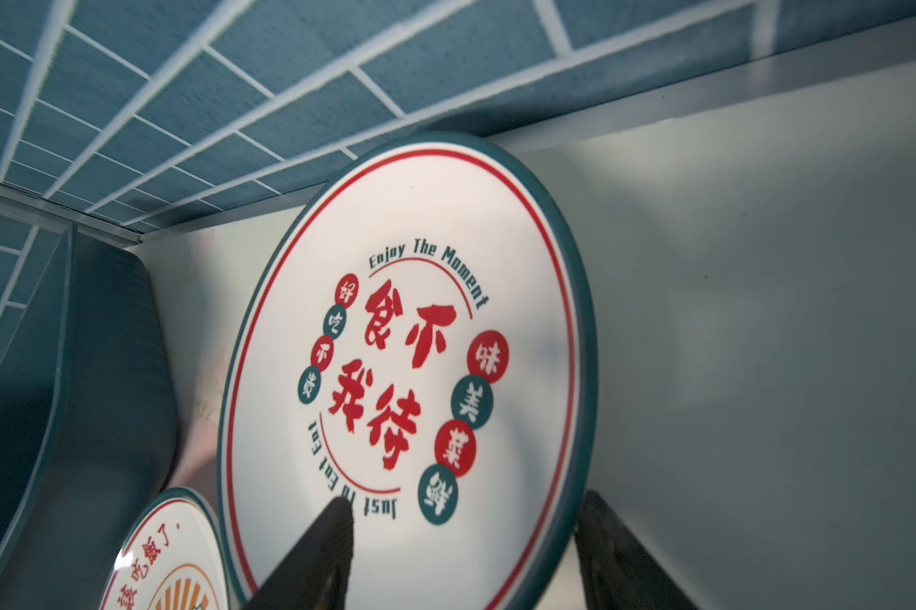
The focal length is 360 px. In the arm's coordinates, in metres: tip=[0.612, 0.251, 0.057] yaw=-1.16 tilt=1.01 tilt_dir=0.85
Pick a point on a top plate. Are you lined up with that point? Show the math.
Top plate: pixel (412, 382)
Where the gripper would land if it went straight down: (504, 505)
Offset right in the image ≈ -0.042 m
Offset up in the image ≈ 0.042 m
Image right, in the arm's axes = (cos(yaw), sin(yaw)) = (cos(-1.16), sin(-1.16)) = (0.399, -0.917)
Image up, in the arm's axes = (-sin(yaw), cos(yaw)) = (0.917, 0.399)
Move = offset right × image right + offset up × image up = -0.042 × (0.399, -0.917) + 0.042 × (0.917, 0.399) = (0.022, 0.055) m
New position = tip + move = (0.612, 0.251) + (0.022, 0.055) = (0.634, 0.306) m
Length of the move = √(0.022² + 0.055²) = 0.059 m
Lined up (within 0.02 m)? 0.059 ≥ 0.02, so no
